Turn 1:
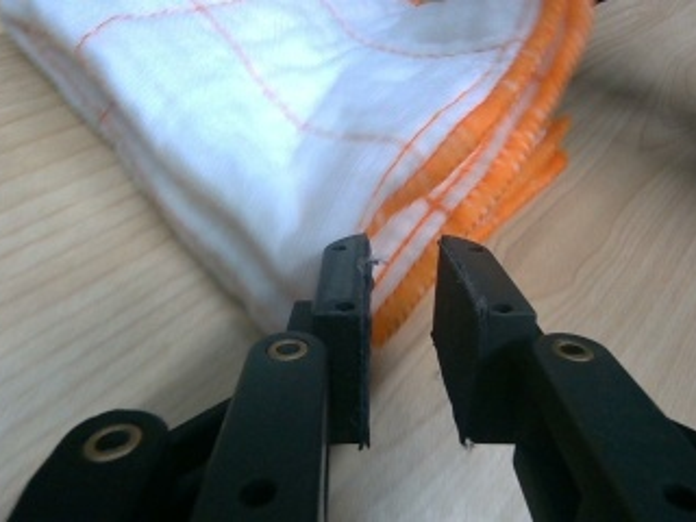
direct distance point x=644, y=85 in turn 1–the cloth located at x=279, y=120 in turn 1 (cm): 22
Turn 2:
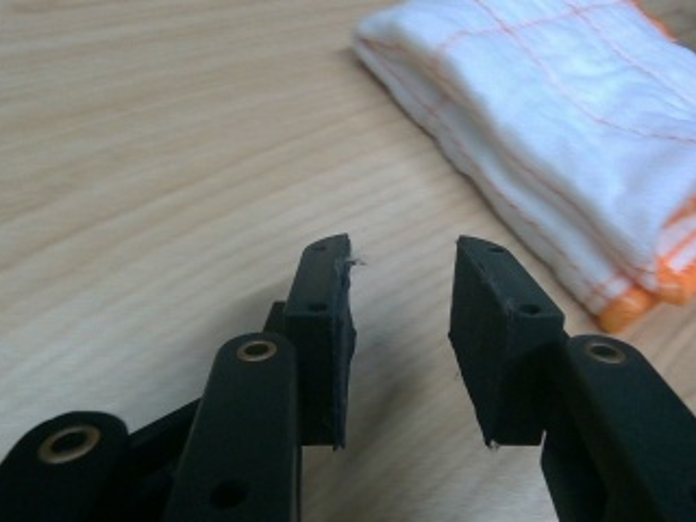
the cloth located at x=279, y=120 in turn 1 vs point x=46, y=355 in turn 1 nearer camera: point x=46, y=355 in turn 1
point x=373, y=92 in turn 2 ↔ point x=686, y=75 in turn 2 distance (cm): 12
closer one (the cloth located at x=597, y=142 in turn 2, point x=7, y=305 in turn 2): point x=7, y=305 in turn 2
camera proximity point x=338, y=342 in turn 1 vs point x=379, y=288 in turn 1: point x=338, y=342 in turn 1
